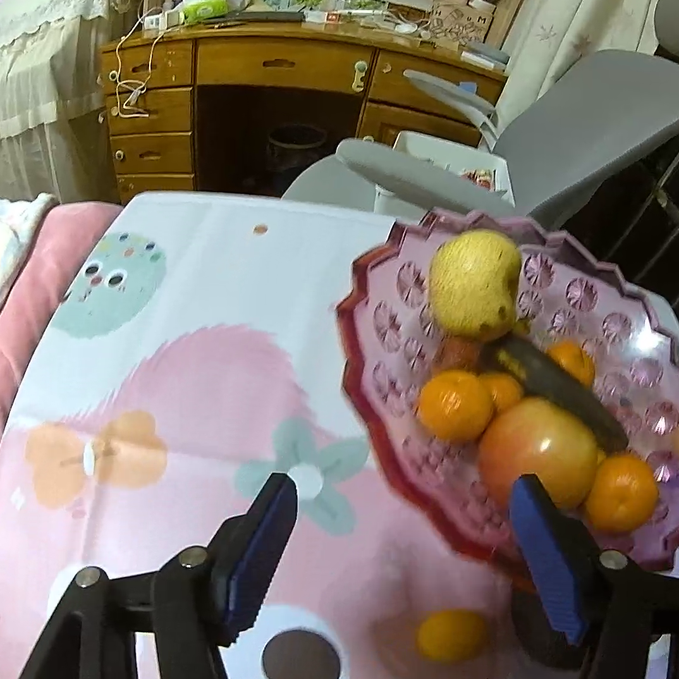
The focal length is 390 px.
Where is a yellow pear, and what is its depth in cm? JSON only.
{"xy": [473, 282], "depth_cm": 21.7}
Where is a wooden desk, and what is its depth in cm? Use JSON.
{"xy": [275, 73], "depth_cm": 74.5}
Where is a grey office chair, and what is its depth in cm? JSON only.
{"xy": [591, 124], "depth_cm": 44.2}
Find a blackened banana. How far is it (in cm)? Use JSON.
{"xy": [559, 389], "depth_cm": 22.2}
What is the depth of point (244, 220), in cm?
31.2
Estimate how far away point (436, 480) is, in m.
0.178
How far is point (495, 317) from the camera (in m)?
0.223
